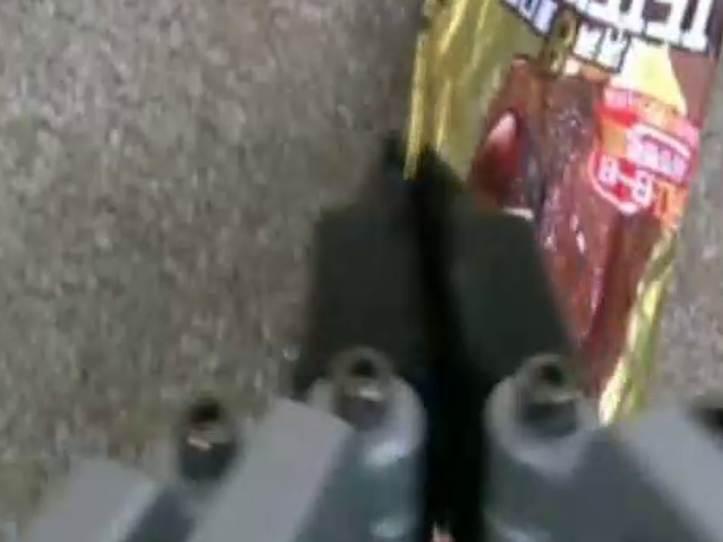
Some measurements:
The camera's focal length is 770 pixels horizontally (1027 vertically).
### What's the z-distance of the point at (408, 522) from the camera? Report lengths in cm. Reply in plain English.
Its depth is about 9.6cm.

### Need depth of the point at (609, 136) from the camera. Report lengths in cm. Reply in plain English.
It's roughly 15.0cm from the lens.

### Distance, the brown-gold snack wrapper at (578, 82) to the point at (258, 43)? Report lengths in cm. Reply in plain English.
They're about 6.2cm apart.

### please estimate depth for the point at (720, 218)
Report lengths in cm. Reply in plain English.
Estimated at 17.3cm.

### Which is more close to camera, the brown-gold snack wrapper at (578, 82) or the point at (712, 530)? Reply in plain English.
Should be the point at (712, 530).

